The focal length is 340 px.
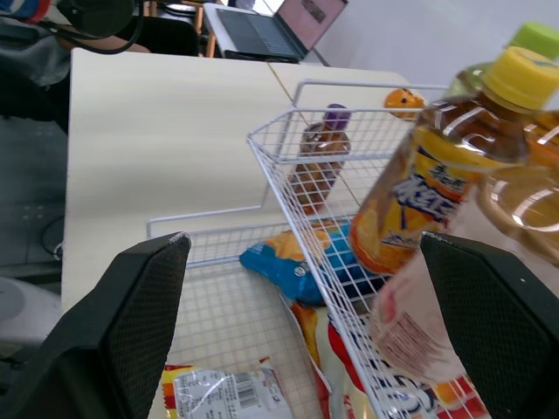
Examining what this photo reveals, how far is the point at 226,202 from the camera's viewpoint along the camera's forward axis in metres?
0.47

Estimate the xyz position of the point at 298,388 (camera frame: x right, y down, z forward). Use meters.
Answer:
(0.017, 0.170, 0.328)

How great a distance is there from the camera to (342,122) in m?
0.41

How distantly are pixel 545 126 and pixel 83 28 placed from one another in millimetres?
358

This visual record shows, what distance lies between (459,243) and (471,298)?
0.050 ft

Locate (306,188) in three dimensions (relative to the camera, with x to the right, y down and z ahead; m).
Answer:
(0.034, -0.032, 0.456)

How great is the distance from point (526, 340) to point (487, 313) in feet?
0.04

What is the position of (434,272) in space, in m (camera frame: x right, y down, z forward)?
(0.045, 0.018, 0.099)

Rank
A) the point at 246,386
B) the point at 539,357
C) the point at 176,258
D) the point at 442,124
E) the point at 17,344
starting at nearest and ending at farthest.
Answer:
the point at 539,357 < the point at 176,258 < the point at 442,124 < the point at 246,386 < the point at 17,344

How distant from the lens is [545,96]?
0.534ft

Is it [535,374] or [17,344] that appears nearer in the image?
[535,374]

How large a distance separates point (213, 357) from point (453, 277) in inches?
11.59

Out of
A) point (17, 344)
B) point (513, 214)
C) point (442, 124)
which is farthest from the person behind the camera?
point (17, 344)

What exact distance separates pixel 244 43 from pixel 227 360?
3.719ft

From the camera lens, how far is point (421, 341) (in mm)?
189

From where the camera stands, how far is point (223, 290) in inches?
15.06

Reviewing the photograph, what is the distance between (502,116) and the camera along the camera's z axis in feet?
0.57

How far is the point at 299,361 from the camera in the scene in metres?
0.35

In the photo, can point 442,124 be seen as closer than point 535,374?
No

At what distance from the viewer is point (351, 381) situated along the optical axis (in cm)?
28.8

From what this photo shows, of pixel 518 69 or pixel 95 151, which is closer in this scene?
pixel 518 69

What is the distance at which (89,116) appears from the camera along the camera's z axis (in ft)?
1.72

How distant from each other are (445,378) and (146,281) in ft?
0.66
